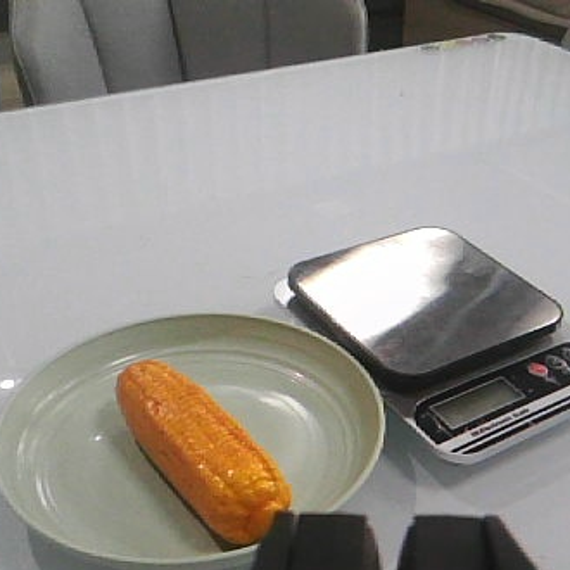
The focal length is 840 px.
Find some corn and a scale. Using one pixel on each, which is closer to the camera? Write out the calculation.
Corn: pixel (213, 465), depth ≈ 39.3 cm
Scale: pixel (467, 349), depth ≈ 49.2 cm
Depths: 39.3 < 49.2
Closer: corn
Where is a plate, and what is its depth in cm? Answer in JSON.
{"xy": [71, 470], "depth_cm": 43.4}
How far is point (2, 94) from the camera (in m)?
1.00
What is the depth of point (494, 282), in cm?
55.3
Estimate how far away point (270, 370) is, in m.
0.51
